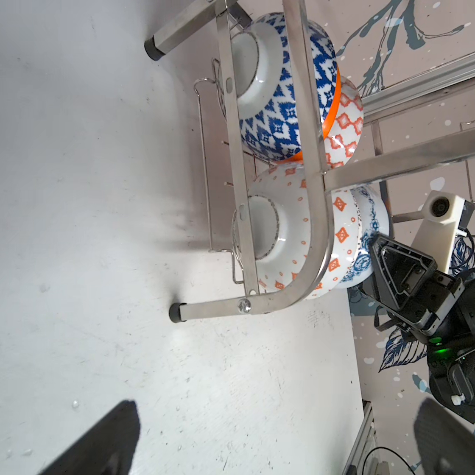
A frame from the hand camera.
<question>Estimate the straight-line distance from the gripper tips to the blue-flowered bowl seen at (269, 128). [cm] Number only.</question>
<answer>20.2</answer>
